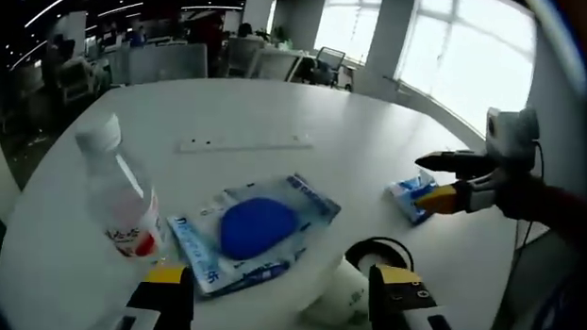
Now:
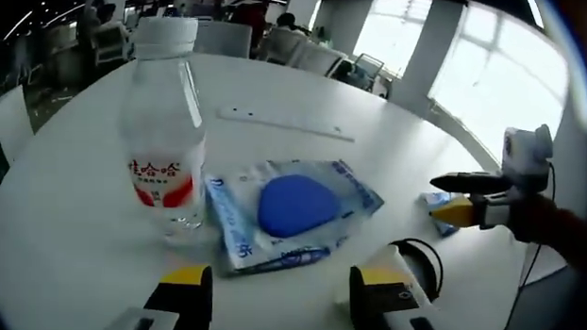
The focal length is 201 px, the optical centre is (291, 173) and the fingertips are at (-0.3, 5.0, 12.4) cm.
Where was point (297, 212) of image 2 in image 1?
[256, 234]
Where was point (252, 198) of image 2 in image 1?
[214, 229]
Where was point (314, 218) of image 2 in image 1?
[273, 236]
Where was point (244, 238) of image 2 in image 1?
[211, 266]
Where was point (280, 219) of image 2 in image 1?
[241, 243]
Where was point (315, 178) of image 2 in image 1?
[272, 197]
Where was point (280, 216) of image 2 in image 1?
[240, 241]
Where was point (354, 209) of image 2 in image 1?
[311, 220]
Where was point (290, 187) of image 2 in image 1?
[247, 211]
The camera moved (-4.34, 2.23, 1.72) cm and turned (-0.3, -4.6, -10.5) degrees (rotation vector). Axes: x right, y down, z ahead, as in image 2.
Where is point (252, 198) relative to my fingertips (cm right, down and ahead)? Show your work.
Same point in image 1: (214, 229)
Lens distortion: too large to triangulate
Depth ≈ 21.5 cm
Right of the camera = (x - centre x) * depth / focal length = (252 - 291) * 21.5 / 201 = -4.2 cm
Down from the camera = (y - centre y) * depth / focal length = (198 - 173) * 21.5 / 201 = 2.7 cm
From the fingertips = (right, down, depth) - fingertips = (-4.2, 2.7, 21.5) - (-0.3, 5.0, 12.4) = (-3.9, -2.3, 9.1) cm
Between the fingers? no
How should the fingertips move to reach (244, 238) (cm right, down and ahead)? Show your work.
Same point in image 1: (211, 266)
Lens distortion: too large to triangulate
Depth ≈ 18.1 cm
Right of the camera ≈ -4.5 cm
Down from the camera ≈ 6.2 cm
From the fingertips = (right, down, depth) - fingertips = (-4.5, 6.2, 18.1) - (-0.3, 5.0, 12.4) = (-4.2, 1.2, 5.7) cm
Between the fingers? no
